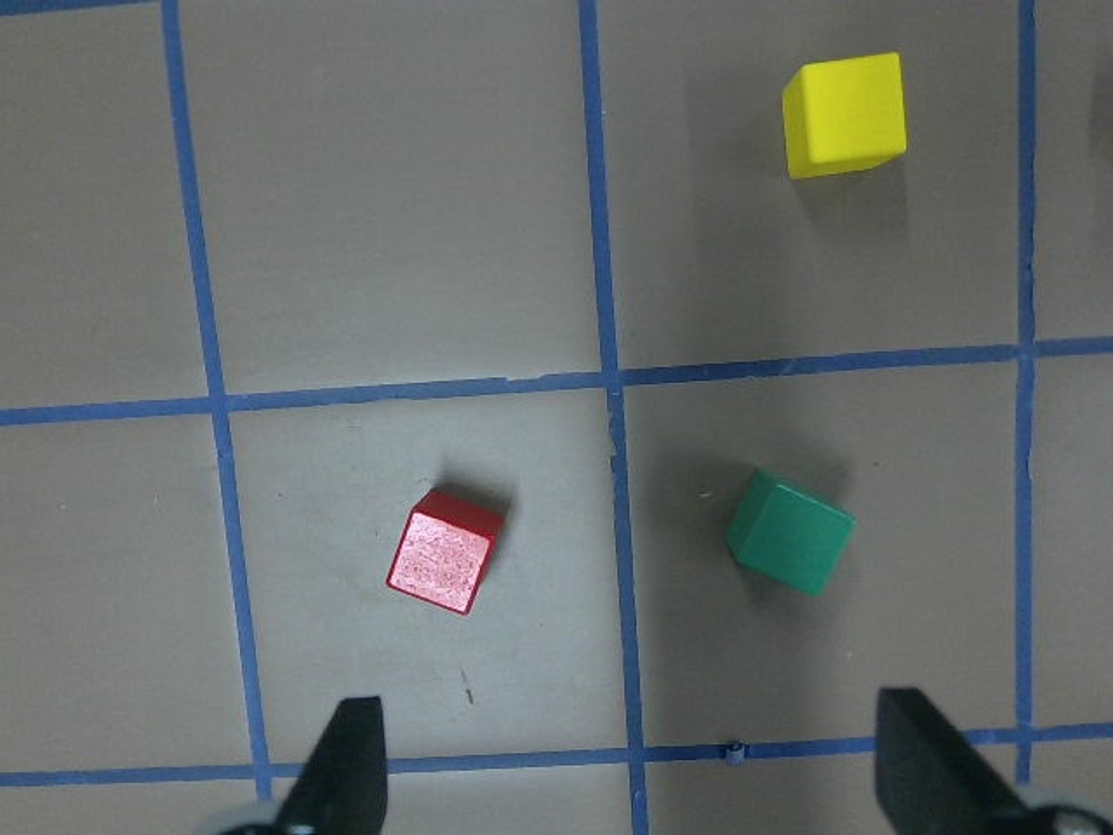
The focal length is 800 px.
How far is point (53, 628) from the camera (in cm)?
51.6
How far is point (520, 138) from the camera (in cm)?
46.7
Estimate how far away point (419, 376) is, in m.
0.49
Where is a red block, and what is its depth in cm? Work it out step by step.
Pixel: (449, 534)
Endpoints: (426, 601), (462, 501)
Size in the image = sqrt((462 - 426)^2 + (601 - 501)^2) = 106 px
Physical size ≈ 6.2 cm
Depth = focal length * physical size / size in the image = 800 * 6.2 / 106 = 46.8 cm
